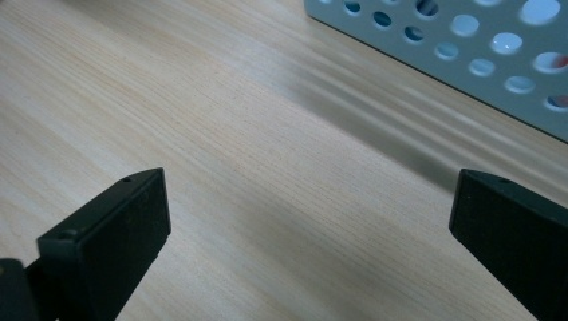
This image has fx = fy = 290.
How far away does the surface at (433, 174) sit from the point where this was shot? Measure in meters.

0.130 m

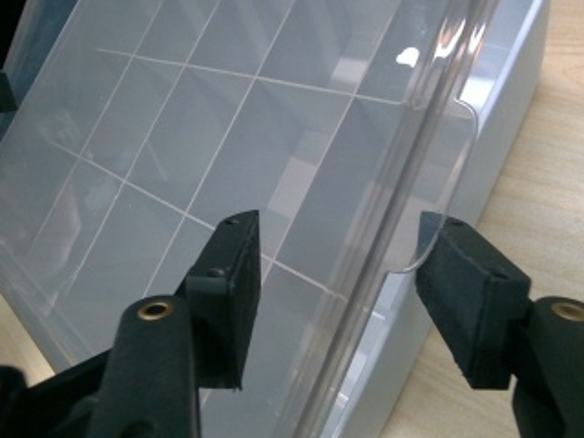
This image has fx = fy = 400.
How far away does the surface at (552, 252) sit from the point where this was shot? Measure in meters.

0.164 m

